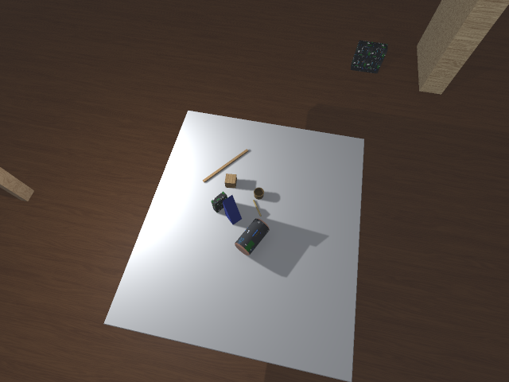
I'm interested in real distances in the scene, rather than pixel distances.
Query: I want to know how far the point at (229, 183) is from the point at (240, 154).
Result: 158 mm
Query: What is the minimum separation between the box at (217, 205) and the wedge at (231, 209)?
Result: 28 mm
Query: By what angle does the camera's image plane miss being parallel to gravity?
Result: 63°
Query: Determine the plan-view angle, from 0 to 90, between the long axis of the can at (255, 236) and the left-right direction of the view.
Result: 52°
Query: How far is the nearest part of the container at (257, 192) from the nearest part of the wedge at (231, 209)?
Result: 90 mm
